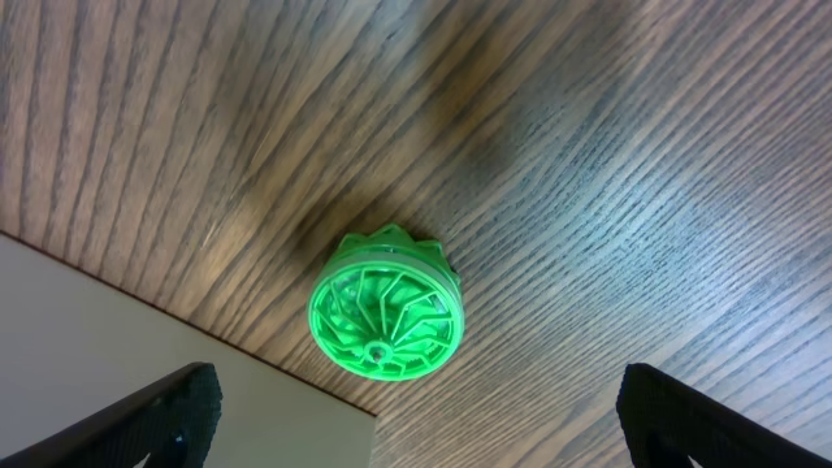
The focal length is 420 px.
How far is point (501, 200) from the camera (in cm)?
13.9
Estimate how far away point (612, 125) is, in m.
0.125
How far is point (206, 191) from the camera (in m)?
0.145
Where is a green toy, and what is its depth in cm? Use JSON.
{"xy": [385, 300], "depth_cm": 13.2}
